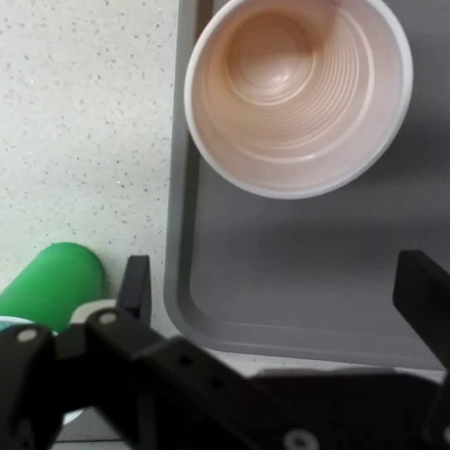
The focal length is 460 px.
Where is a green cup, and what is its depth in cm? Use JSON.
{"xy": [39, 290], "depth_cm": 29.4}
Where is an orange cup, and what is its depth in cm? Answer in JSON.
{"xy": [299, 100], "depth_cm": 28.8}
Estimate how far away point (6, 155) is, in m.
0.338
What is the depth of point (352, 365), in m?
0.396
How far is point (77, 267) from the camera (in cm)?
33.7
